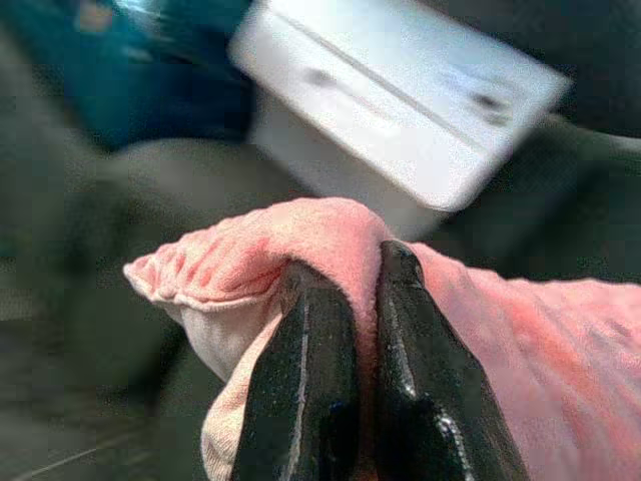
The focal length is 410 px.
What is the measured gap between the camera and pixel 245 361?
10.4 cm

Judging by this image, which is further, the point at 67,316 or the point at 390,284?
the point at 67,316

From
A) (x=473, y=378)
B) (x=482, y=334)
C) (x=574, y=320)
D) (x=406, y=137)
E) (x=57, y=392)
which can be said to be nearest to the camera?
(x=473, y=378)

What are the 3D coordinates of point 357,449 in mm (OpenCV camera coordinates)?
(5, 34, 65)

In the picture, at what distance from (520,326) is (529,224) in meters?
0.85

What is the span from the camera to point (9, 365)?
813 mm

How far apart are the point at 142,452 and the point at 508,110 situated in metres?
0.91

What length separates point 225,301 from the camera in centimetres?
12.2

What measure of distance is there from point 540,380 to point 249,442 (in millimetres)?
88

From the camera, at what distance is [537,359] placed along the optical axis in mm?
120

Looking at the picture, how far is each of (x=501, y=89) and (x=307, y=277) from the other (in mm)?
466

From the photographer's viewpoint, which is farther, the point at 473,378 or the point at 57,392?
the point at 57,392

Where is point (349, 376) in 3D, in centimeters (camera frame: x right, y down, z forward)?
(0.4, 2.1, 6.1)

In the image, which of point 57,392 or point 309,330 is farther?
point 57,392

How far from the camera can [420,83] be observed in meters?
0.49

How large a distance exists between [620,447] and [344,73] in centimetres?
50.3

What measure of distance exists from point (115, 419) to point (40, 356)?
8.05 inches

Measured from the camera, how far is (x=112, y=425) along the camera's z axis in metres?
0.83

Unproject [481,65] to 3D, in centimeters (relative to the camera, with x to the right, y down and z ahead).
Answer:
(18.0, -19.9, 46.6)

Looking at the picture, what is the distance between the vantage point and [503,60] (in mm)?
457

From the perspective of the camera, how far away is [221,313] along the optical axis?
0.13 meters

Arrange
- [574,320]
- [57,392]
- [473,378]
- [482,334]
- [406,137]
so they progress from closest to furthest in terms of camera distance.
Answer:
[473,378] → [482,334] → [574,320] → [406,137] → [57,392]

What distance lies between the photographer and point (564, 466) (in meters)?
0.09
